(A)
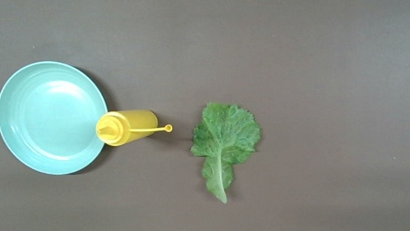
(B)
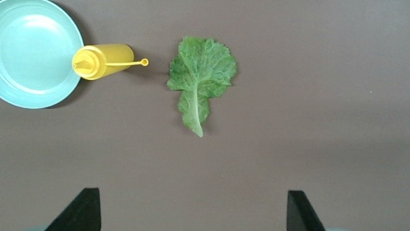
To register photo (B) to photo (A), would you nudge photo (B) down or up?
Down
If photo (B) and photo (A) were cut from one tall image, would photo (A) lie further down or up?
Up
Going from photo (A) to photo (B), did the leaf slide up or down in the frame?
Up
